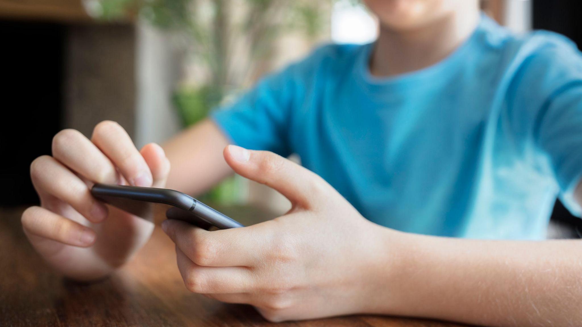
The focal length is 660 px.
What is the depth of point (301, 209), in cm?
37.8
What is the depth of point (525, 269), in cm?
37.7
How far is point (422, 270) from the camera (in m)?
0.384
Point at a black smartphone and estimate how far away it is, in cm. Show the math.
Position in the image: (163, 197)
Endpoints: (92, 187), (243, 226)
Size in the image = √((243 - 92)² + (226 - 187)²) = 156 px
Actual size ≈ 8.3 cm
Distance from the camera = focal length × actual size / size in the image = 660 × 8.3 / 156 = 35.1 cm
